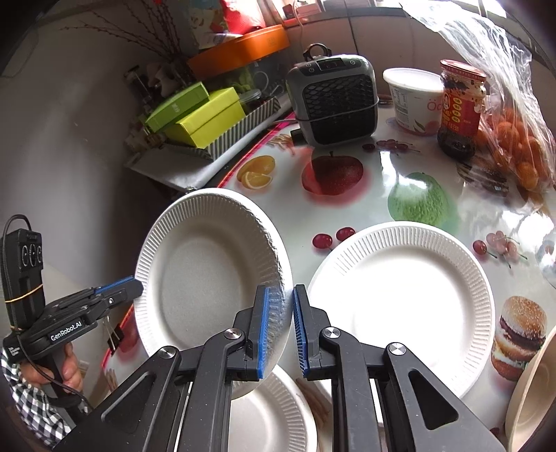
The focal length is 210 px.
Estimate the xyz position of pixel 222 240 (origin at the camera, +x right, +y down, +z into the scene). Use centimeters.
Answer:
(-4.3, 0.3, 16.3)

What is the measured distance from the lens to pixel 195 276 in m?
0.168

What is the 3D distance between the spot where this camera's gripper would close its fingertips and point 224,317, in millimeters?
49

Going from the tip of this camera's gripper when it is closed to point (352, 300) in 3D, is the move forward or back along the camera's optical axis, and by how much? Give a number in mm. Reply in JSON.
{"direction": "forward", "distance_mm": 37}

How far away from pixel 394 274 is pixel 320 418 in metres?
0.141

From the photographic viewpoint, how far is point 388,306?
0.159 m

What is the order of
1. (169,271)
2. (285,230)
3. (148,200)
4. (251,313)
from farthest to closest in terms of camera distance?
(148,200)
(285,230)
(169,271)
(251,313)

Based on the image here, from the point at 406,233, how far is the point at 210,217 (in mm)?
175

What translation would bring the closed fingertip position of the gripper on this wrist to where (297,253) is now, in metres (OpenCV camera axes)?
(0.020, -0.019, 0.091)

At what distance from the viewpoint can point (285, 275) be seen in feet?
0.412

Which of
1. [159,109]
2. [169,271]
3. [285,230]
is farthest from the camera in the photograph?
[159,109]

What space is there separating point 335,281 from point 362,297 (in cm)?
2.7

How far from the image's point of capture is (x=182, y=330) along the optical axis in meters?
0.158

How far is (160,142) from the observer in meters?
0.661

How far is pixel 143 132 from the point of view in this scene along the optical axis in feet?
2.205

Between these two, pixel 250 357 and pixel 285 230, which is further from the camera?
pixel 285 230

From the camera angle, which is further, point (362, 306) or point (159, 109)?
point (159, 109)

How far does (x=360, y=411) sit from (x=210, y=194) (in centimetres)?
16.8

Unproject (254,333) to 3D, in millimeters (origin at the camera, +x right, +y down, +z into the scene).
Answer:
(-9, 40, 82)

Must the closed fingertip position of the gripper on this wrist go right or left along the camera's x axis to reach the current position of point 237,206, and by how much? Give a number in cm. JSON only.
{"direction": "left", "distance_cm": 3.0}

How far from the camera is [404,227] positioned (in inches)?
6.89

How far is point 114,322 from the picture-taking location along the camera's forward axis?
26.6cm

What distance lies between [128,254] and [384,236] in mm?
1157

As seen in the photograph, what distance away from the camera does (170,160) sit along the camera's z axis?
0.534 meters

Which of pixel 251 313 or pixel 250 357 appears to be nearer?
pixel 250 357

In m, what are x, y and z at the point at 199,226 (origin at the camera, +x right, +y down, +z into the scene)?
(-0.066, -0.009, 0.174)

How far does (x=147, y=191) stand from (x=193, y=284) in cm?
98.4
